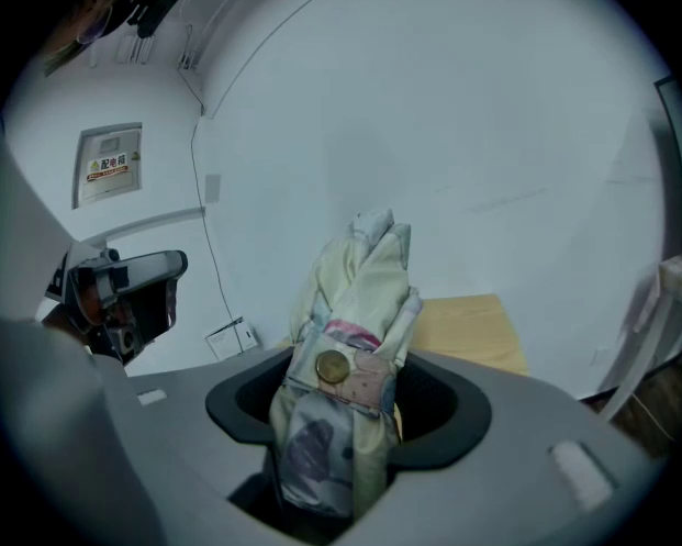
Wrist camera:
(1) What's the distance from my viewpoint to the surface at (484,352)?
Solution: Approximately 229 millimeters.
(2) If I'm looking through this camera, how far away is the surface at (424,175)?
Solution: Approximately 353 millimeters.
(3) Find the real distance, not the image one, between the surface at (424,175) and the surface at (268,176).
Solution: Approximately 623 millimeters.
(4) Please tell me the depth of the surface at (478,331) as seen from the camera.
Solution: Approximately 276 millimeters.
